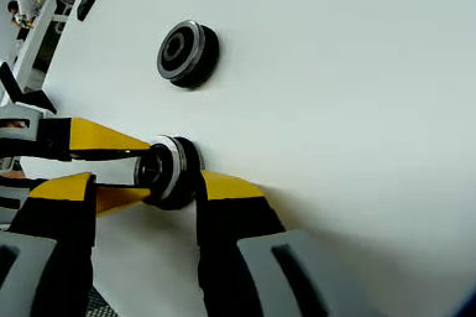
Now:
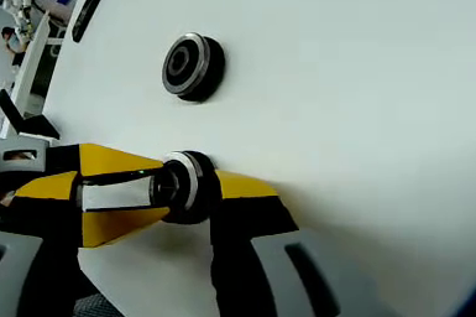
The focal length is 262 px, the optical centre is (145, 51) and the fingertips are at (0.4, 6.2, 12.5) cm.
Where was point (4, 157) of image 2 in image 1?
out of view
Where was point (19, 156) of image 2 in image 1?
[13, 124]
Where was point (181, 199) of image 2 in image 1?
[163, 182]
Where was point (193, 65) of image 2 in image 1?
[187, 51]
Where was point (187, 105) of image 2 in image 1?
[178, 91]
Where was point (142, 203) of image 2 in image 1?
[127, 182]
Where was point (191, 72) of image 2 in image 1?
[184, 59]
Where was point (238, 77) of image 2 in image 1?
[230, 67]
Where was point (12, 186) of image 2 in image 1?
[5, 153]
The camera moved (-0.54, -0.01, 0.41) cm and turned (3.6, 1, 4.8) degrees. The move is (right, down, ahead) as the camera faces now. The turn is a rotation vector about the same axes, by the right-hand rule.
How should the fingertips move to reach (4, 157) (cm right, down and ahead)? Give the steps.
Match in image 1: out of view, so can't triangulate
Estimated depth ≈ 14.1 cm
Right of the camera ≈ -9.1 cm
Down from the camera ≈ 6.8 cm
From the fingertips = (right, down, depth) - fingertips = (-9.1, 6.8, 14.1) - (0.4, 6.2, 12.5) = (-9.5, 0.6, 1.6) cm
Between the fingers? no
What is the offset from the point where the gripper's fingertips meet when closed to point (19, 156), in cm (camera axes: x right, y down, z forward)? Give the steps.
Match in image 1: (13, 124)
Lens distortion: too large to triangulate
Estimated depth ≈ 14.1 cm
Right of the camera ≈ -7.9 cm
Down from the camera ≈ 6.5 cm
From the fingertips = (right, down, depth) - fingertips = (-7.9, 6.5, 14.1) - (0.4, 6.2, 12.5) = (-8.3, 0.3, 1.6) cm
Between the fingers? no
